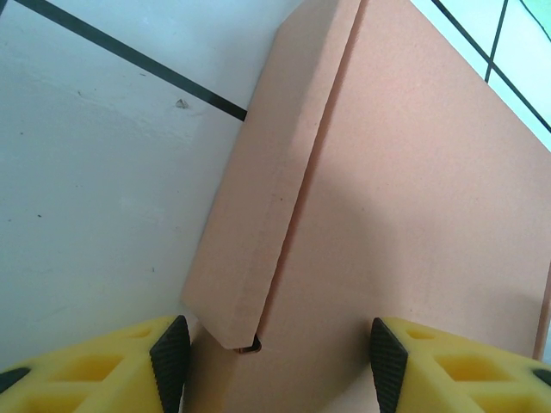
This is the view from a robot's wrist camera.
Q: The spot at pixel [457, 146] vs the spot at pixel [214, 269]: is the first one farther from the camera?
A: Yes.
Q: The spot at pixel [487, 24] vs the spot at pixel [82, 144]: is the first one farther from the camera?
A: Yes.
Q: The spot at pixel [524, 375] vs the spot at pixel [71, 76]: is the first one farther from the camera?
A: No.
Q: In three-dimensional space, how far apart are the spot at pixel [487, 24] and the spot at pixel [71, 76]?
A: It's about 21 centimeters.
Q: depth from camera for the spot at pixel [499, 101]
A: It's 12 centimeters away.
